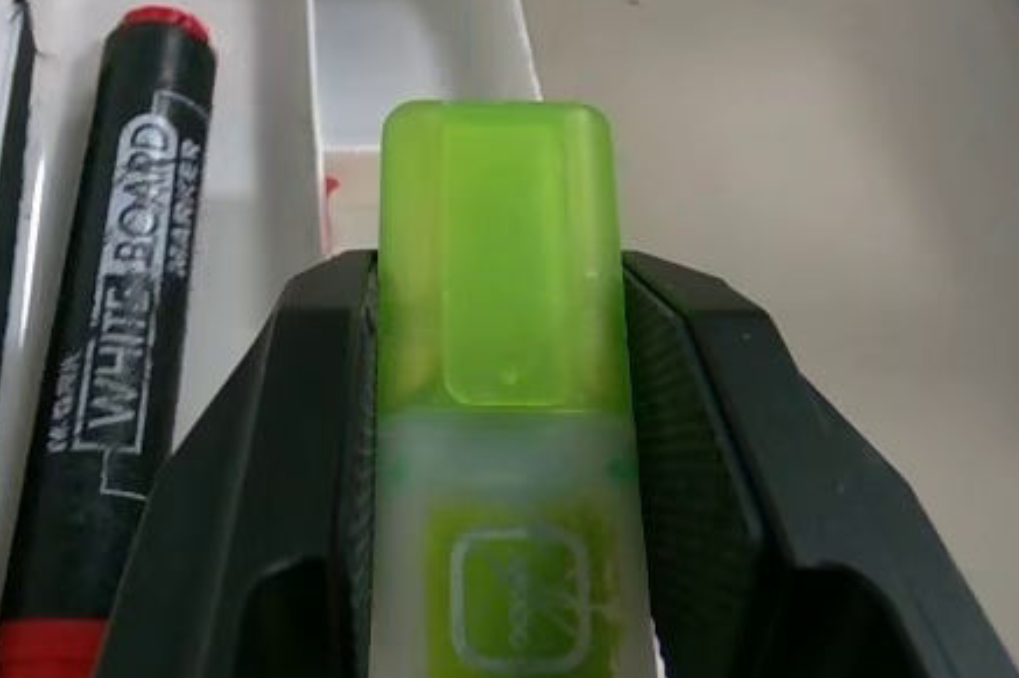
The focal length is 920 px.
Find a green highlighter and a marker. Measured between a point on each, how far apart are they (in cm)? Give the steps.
Green highlighter: pixel (514, 665), depth ~ 7.4 cm
Marker: pixel (103, 415), depth ~ 12.0 cm
Difference across the image ~ 5.1 cm
Depth difference = 12.0 - 7.4 = 4.6 cm
Distance = sqrt(difference across the image**2 + depth difference**2) = sqrt(5.1**2 + 4.6**2) = 6.9 cm
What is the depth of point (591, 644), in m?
0.075
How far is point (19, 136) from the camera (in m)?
0.143
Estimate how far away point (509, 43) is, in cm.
17.2
